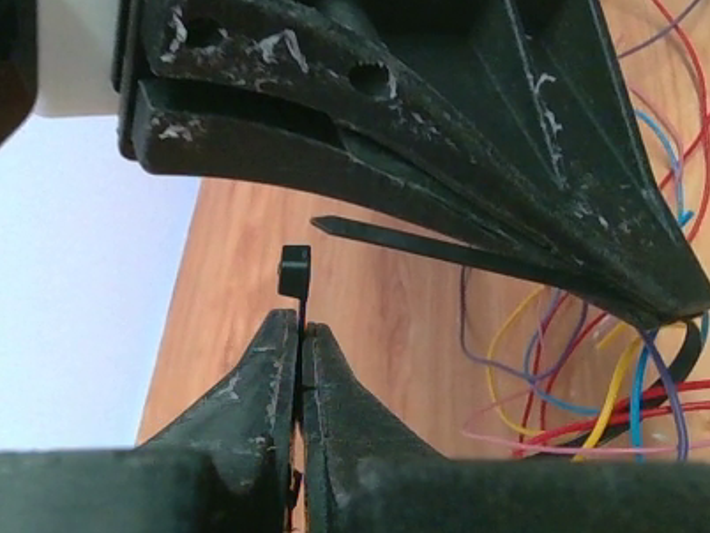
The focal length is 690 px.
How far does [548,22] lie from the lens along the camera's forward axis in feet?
0.535

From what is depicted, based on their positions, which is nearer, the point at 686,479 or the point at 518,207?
the point at 686,479

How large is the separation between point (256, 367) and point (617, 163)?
0.303ft

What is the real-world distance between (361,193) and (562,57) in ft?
0.190

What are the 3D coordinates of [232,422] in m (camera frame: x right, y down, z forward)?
(-0.016, 0.020, 0.088)

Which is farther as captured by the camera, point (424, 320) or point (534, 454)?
point (424, 320)

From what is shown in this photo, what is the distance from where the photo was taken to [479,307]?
1.123 ft

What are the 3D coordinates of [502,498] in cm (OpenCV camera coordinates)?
(0.7, 1.1, 3.4)

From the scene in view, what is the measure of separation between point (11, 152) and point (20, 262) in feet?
0.400

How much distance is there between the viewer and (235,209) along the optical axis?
2.173 feet

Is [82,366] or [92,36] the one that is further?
[82,366]

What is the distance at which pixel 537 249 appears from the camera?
14.4 centimetres

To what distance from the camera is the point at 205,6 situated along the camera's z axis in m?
0.118

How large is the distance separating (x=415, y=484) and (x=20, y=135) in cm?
74.8

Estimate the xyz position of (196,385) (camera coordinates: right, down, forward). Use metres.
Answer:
(-0.130, 0.098, 0.562)

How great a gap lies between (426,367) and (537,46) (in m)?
0.216

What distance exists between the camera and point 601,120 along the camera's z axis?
15.7 cm

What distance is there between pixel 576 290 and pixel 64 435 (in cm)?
55.7

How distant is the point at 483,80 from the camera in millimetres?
153

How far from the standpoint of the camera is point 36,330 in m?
0.612

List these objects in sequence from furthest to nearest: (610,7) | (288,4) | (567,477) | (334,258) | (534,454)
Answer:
1. (334,258)
2. (610,7)
3. (534,454)
4. (288,4)
5. (567,477)

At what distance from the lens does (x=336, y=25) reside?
0.411ft

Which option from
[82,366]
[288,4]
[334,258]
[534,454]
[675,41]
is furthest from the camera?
[82,366]
